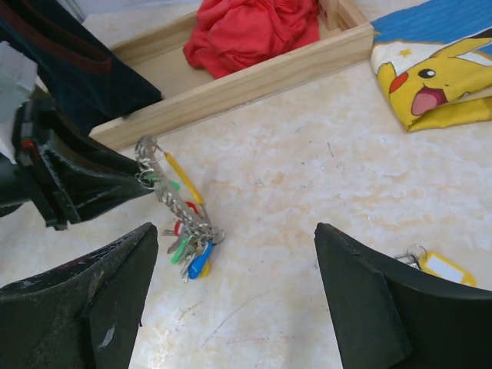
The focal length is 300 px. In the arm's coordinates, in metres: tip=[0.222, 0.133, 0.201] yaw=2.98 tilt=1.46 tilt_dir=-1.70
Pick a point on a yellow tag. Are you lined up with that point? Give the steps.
Yellow tag: at (434, 264)
Going straight down, the gripper lands at: (294, 307)
Gap right in the picture ≈ 0.138 m
Gap up in the picture ≈ 0.029 m
Picture right, in the arm's axes = (cos(yaw), sin(yaw)) = (cos(2.98), sin(2.98)) = (-0.987, 0.161)
Picture up, in the arm's axes = (-sin(yaw), cos(yaw)) = (-0.161, -0.987)
Move = gap right × picture right + gap up × picture up = 0.138 × (-0.987, 0.161) + 0.029 × (-0.161, -0.987) = (-0.141, -0.006) m
Goal = tip + move = (0.222, 0.133) + (-0.141, -0.006) = (0.081, 0.127) m
Distance to move = √((-0.141)² + (-0.006)²) = 0.141 m
Lined up (within 0.02 m)? 0.141 ≥ 0.02, so no
